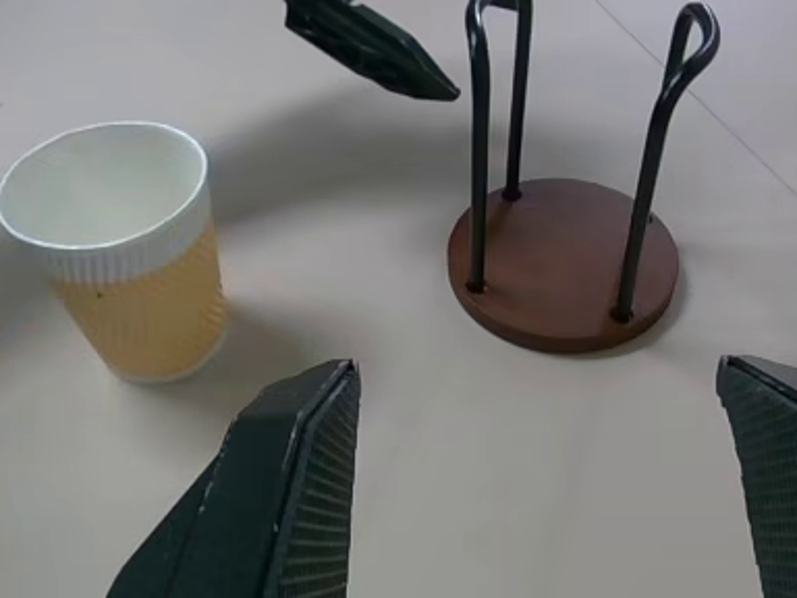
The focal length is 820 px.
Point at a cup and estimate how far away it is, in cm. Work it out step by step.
Pixel: (104, 200)
Endpoints: (94, 127), (125, 376)
Size in pixels = sqrt((125 - 94)^2 + (376 - 127)^2) = 251 px
Actual size: about 9.7 cm
Distance from the camera = focal length * actual size / size in pixels = 820 * 9.7 / 251 = 31.7 cm
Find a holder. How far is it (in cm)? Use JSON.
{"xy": [561, 262], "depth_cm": 37.0}
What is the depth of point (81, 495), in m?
0.303
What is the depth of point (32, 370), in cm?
34.0
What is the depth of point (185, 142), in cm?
30.1
